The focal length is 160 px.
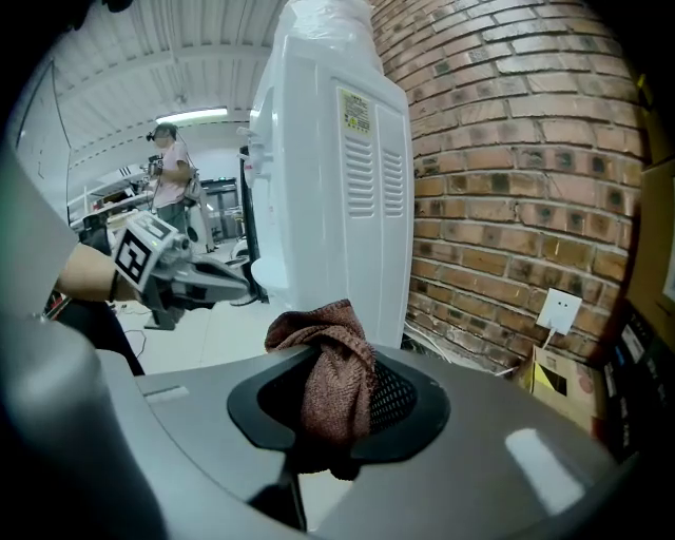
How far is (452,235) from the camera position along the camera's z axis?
0.37 metres

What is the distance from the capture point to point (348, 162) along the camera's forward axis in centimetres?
20.2

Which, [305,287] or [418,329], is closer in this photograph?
[305,287]

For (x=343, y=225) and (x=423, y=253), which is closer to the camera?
(x=343, y=225)

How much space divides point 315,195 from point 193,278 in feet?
0.62

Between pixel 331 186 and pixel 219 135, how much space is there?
4403mm

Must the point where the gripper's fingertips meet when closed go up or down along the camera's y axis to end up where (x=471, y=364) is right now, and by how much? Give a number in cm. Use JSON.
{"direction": "down", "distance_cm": 24.8}

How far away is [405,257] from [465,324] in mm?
288

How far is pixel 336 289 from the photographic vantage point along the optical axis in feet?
0.78

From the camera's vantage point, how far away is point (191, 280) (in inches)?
6.16

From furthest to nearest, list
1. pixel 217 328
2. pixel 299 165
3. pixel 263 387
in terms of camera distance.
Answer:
pixel 217 328, pixel 299 165, pixel 263 387

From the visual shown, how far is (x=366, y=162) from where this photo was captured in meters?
0.22

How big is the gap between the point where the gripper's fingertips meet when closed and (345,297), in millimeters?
146

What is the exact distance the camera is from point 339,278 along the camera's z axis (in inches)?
9.27

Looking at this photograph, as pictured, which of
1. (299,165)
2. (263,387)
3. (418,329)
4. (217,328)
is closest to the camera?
(263,387)

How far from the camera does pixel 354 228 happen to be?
0.23 meters

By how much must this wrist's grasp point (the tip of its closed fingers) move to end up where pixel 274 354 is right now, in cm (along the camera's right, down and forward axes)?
(-3.1, -0.1, -2.5)

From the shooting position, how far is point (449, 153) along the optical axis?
31.1 cm

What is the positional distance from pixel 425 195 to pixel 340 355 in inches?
18.76

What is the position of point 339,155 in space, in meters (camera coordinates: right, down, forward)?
(-0.001, -0.148, 0.191)

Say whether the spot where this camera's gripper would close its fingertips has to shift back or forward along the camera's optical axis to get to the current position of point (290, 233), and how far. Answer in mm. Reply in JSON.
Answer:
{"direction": "forward", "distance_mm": 72}

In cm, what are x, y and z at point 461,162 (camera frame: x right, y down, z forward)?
(30.2, -25.2, 29.6)

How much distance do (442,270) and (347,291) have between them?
0.33 metres

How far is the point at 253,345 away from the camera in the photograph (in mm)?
670

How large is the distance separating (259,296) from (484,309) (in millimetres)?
1178

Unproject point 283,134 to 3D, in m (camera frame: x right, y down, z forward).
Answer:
(-0.064, -0.148, 0.145)

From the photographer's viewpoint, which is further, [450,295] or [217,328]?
[217,328]
